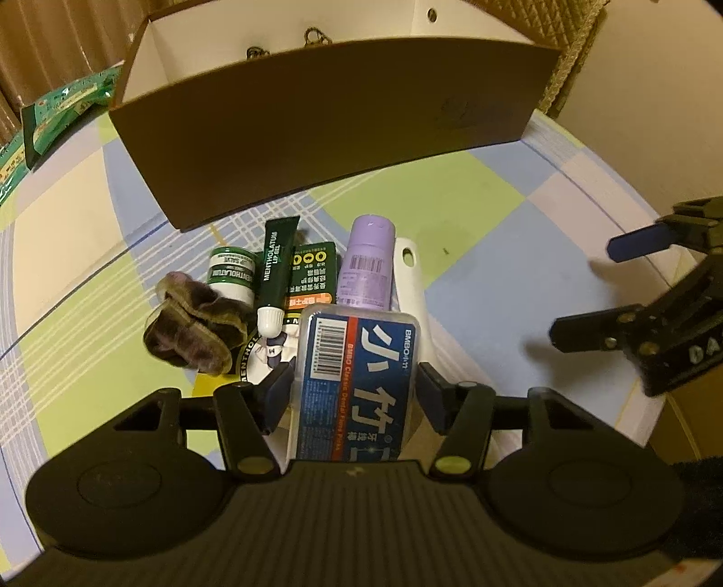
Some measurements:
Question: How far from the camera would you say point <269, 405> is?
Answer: 102 millimetres

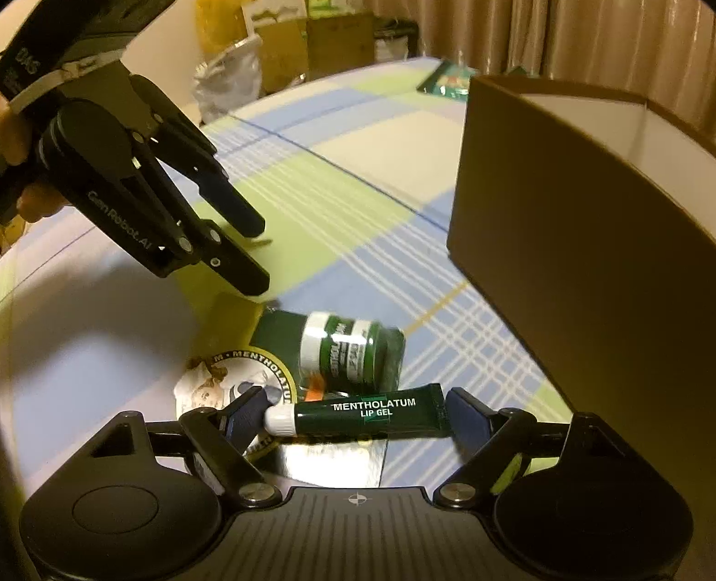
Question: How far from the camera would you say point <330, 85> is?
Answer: 428 millimetres

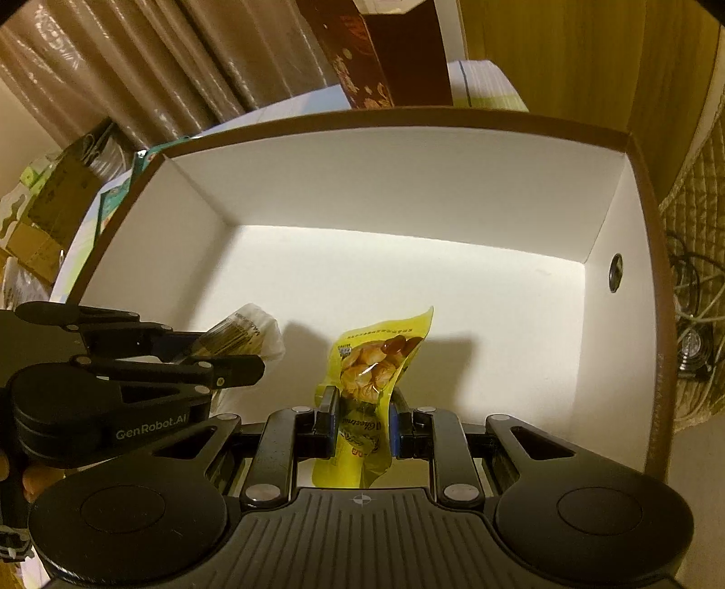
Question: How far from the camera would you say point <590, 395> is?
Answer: 134 millimetres

